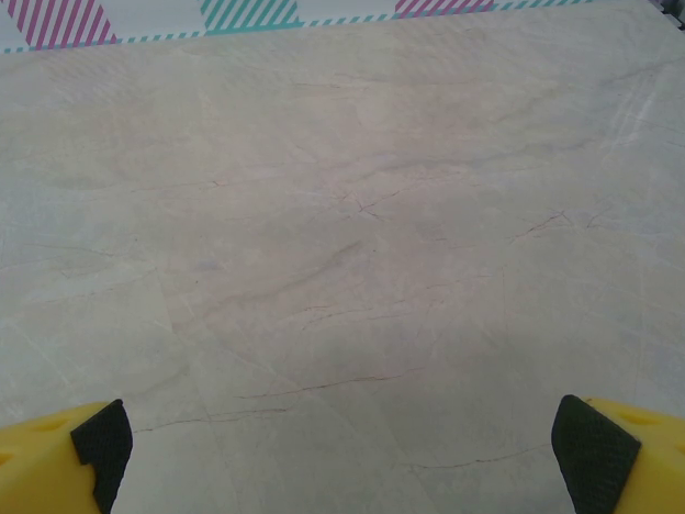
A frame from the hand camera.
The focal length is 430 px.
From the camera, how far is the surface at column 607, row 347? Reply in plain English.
It's about 17.1 centimetres away.
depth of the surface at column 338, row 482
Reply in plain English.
Depth: 14.7 centimetres.
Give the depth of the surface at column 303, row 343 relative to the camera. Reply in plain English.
I'd say 18.1 centimetres.
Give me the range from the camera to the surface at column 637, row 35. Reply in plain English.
It's 31.9 centimetres away.
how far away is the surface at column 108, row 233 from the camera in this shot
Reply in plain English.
Roughly 22.9 centimetres from the viewpoint.
